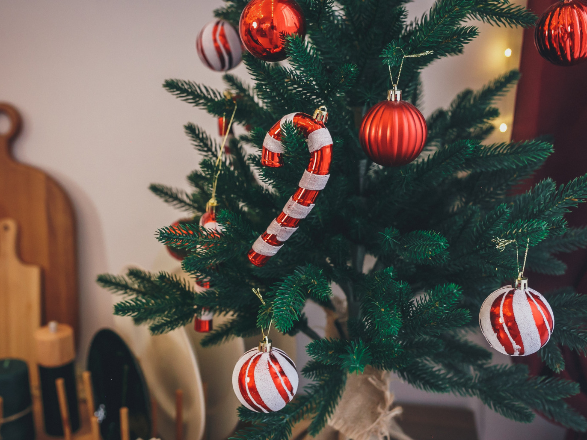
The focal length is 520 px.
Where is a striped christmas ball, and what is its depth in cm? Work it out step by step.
Location: (517, 319)
Endpoints: (490, 294), (544, 345)
Apparent size = sqrt((544 - 490)**2 + (345 - 294)**2) = 74 px
Physical size ~ 5.7 cm
Depth = focal length * physical size / apparent size = 520 * 5.7 / 74 = 40.1 cm
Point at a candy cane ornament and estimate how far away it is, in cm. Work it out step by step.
Location: (305, 183)
Endpoints: (262, 265), (319, 107)
Apparent size = sqrt((319 - 262)**2 + (265 - 107)**2) = 168 px
Physical size ~ 12.9 cm
Depth = focal length * physical size / apparent size = 520 * 12.9 / 168 = 39.9 cm
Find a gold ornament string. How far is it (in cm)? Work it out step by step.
Location: (219, 160)
Endpoints: (209, 210), (231, 96)
Apparent size = sqrt((231 - 209)**2 + (210 - 96)**2) = 116 px
Physical size ~ 10.9 cm
Depth = focal length * physical size / apparent size = 520 * 10.9 / 116 = 48.9 cm
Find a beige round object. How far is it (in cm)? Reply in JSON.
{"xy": [168, 370], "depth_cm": 70.6}
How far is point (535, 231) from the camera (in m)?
0.396
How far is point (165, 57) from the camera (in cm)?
77.3
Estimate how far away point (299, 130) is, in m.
0.393
